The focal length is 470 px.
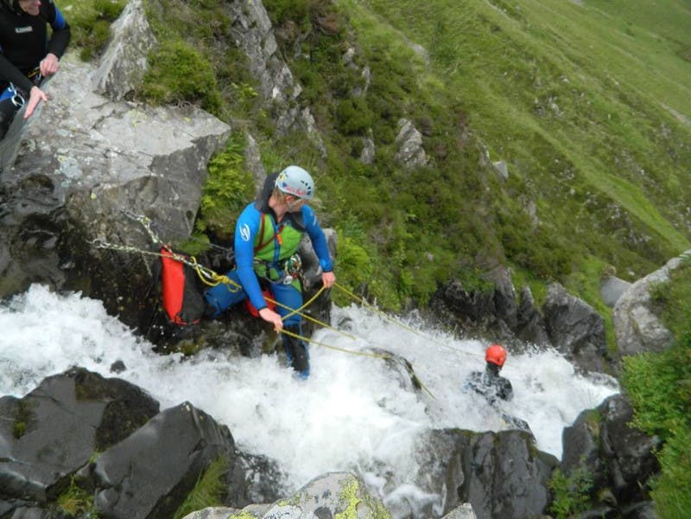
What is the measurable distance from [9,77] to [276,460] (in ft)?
24.4

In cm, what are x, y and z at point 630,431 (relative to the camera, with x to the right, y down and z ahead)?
(465, 279, 758)

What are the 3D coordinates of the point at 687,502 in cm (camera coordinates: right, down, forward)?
(401, 285, 545)

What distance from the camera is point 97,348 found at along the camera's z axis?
7562 mm

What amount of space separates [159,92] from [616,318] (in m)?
10.9

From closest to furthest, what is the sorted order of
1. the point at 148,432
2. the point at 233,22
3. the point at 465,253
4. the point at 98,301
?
the point at 148,432
the point at 98,301
the point at 233,22
the point at 465,253

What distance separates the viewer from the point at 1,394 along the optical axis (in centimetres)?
622

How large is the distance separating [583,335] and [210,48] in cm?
1764

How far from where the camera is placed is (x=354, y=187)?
52.2 ft

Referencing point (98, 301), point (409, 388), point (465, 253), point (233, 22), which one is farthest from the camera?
point (465, 253)

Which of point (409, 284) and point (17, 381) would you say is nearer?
point (17, 381)

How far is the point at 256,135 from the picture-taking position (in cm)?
1297

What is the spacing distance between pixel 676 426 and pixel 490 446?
3155mm

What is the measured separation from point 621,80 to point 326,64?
162 ft

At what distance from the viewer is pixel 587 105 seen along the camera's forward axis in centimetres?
4431

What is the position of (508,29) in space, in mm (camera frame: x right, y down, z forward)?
(15584, -21950, 44562)

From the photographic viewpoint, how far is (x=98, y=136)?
8.56 m

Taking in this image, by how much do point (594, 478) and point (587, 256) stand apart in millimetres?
21112

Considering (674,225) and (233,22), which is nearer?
(233,22)

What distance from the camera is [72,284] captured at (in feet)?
25.6

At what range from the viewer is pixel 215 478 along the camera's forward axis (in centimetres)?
646

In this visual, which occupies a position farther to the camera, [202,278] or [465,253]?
[465,253]

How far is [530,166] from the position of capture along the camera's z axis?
34906mm
